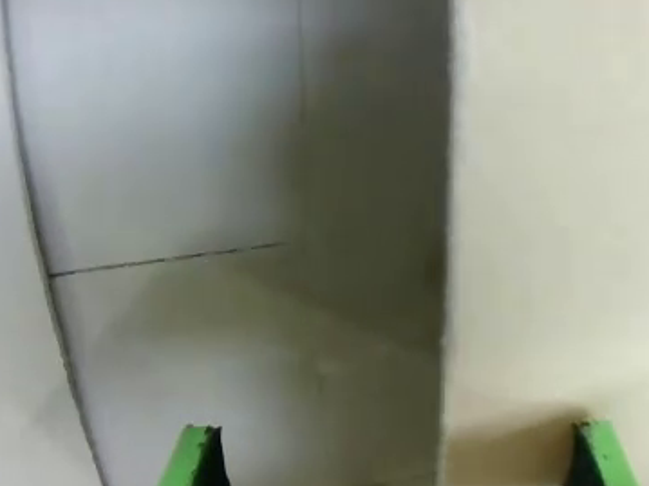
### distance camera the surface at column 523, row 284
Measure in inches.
5.0

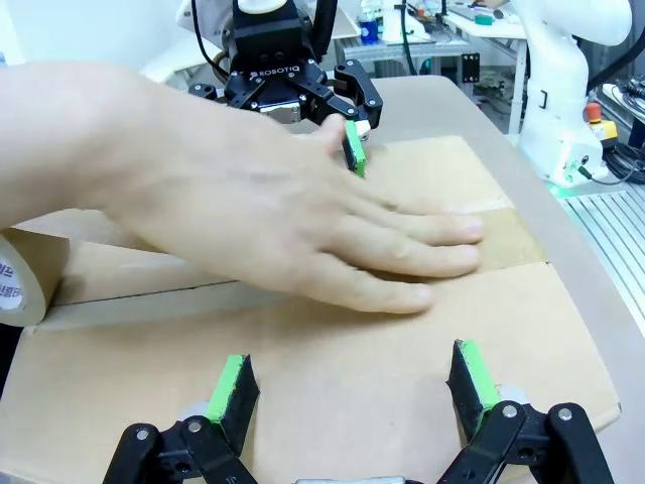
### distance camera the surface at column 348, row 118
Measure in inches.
10.1

